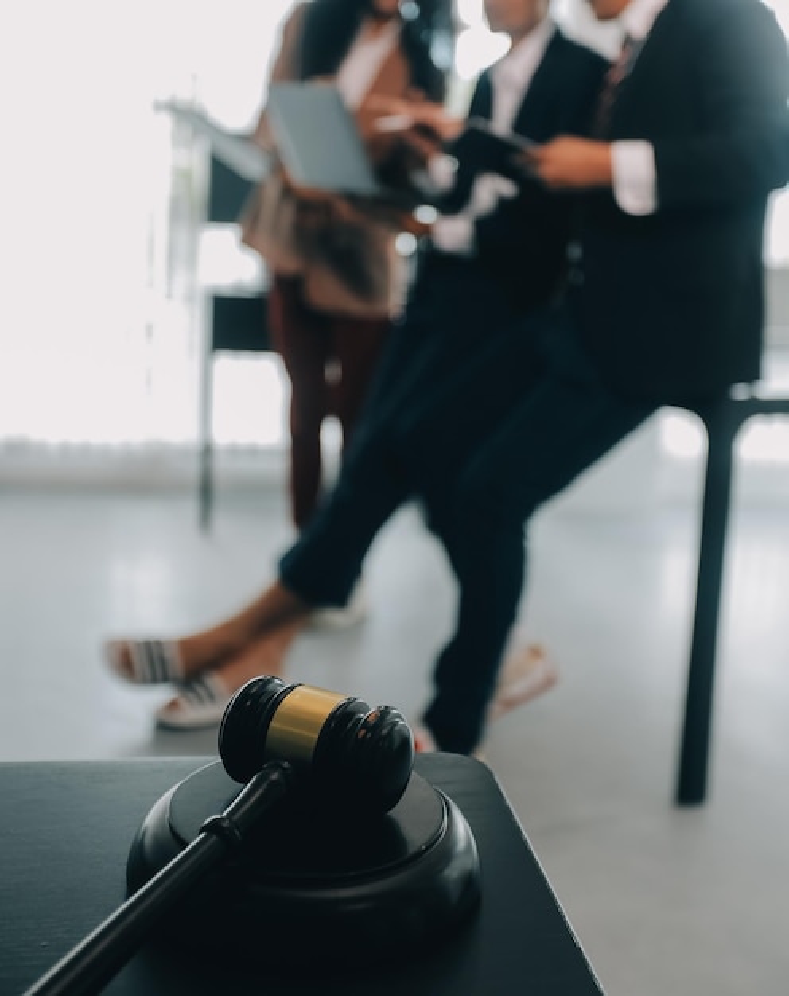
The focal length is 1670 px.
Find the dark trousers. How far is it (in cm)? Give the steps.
Location: (474, 492)
Opposite edges: (427, 721), (567, 311)
Span in the image = √((567 - 427)² + (721 - 311)²) = 433 px
True span ≈ 69.9 cm
Depth = focal length × true span / span in the image = 1670 × 69.9 / 433 = 269.6 cm
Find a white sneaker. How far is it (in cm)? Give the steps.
Location: (522, 680)
Opposite edges: (489, 718), (546, 653)
Span in the image = √((546 - 489)² + (718 - 653)²) = 86 px
True span ≈ 16.2 cm
Depth = focal length × true span / span in the image = 1670 × 16.2 / 86 = 314.6 cm
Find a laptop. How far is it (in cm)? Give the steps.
Location: (323, 142)
Opposite edges: (271, 85), (401, 204)
Span in the image = √((401 - 271)² + (204 - 85)²) = 176 px
True span ≈ 32.6 cm
Depth = focal length × true span / span in the image = 1670 × 32.6 / 176 = 309.3 cm
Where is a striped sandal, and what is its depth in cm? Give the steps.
Location: (145, 661)
Opposite edges: (105, 654), (182, 665)
Span in the image = √((182 - 105)² + (665 - 654)²) = 78 px
True span ≈ 13.5 cm
Depth = focal length × true span / span in the image = 1670 × 13.5 / 78 = 289.0 cm
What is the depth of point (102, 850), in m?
1.661
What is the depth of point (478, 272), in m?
2.936
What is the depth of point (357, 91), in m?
3.480
